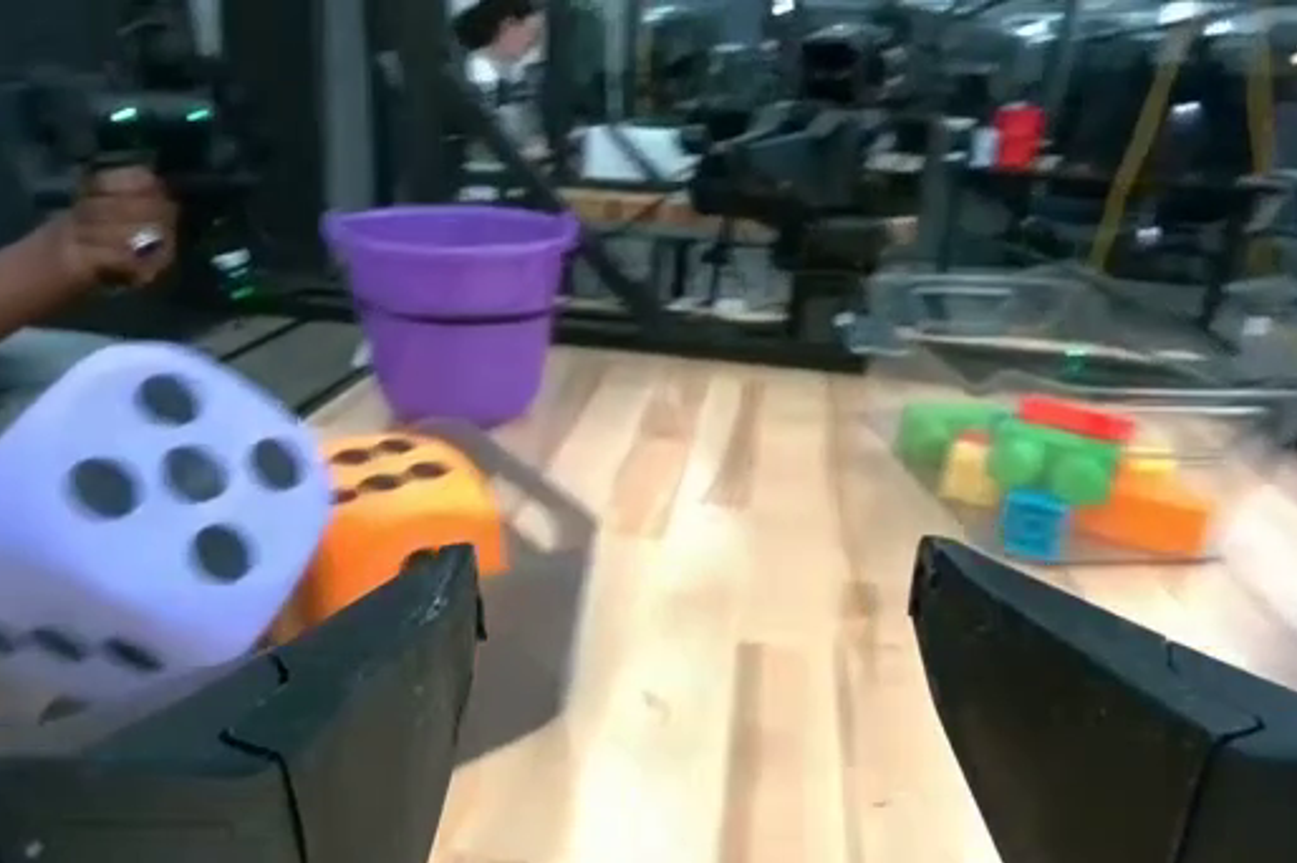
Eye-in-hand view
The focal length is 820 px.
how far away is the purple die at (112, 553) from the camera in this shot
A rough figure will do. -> around 0.20 m
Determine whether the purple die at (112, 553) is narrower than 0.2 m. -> yes
